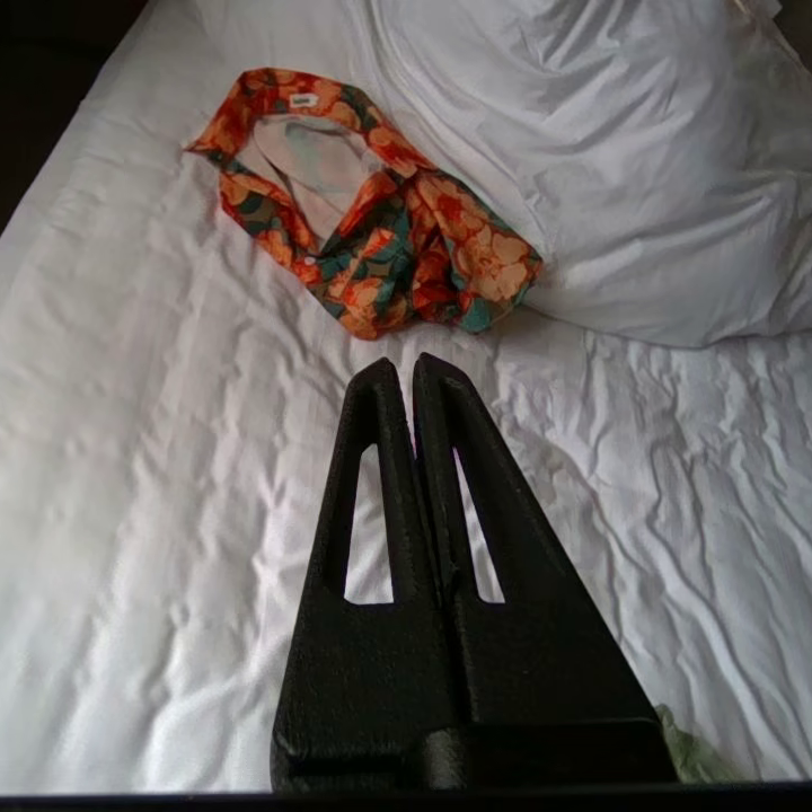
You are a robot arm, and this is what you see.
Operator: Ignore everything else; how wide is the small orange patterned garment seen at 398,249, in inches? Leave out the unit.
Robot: 8.1
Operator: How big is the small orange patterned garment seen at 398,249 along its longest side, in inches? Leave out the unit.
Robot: 17.5
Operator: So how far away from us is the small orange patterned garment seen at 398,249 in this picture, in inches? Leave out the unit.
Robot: 32.4
